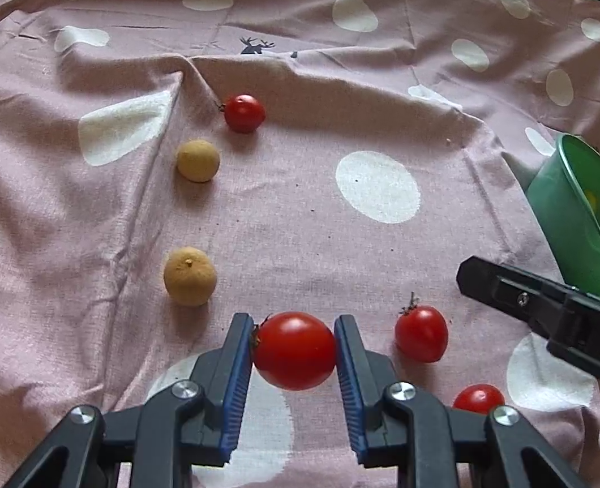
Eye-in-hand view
Q: How much distance separates the camera from the point at (550,292) in centimeters? Roughly is fine. Number only.
A: 10
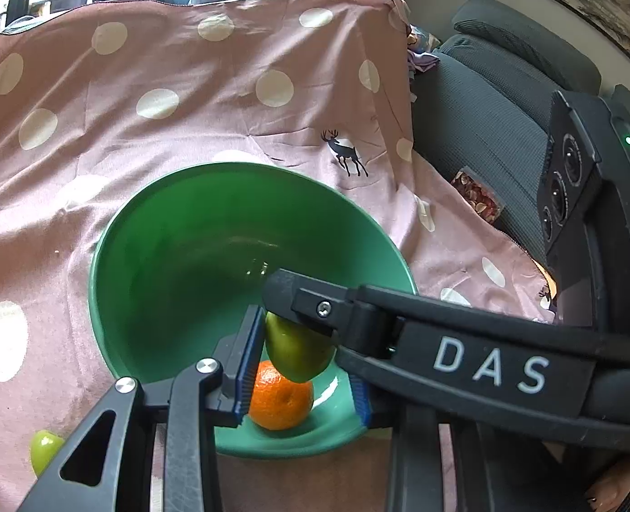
Q: How much distance separates the camera from the point at (462,192) in centimeters? Roughly is fine. Number only.
A: 50
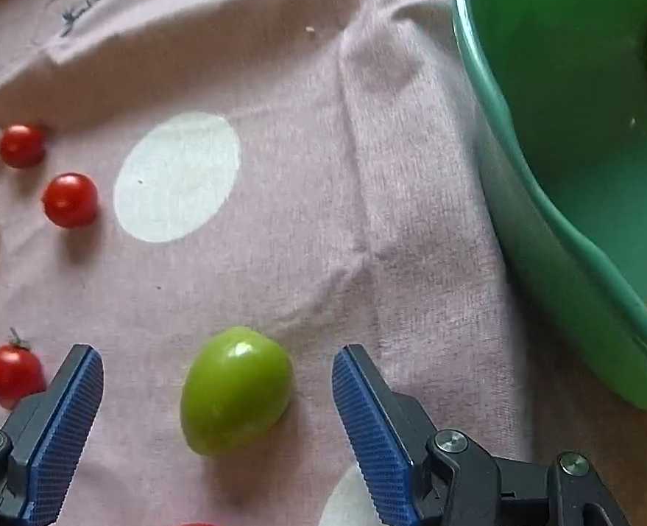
Q: How much distance separates the camera from the point at (389,6) in centimeters? Roughly is fine. Number only.
A: 17
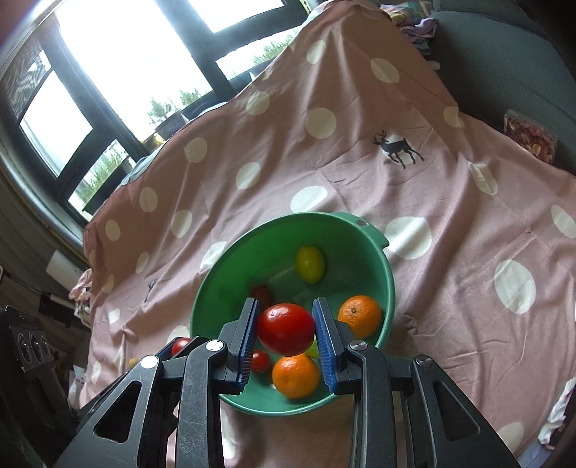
Q: How much distance separates the camera from the point at (296,425) in centimeters? Roughly is fine. Number only.
A: 16
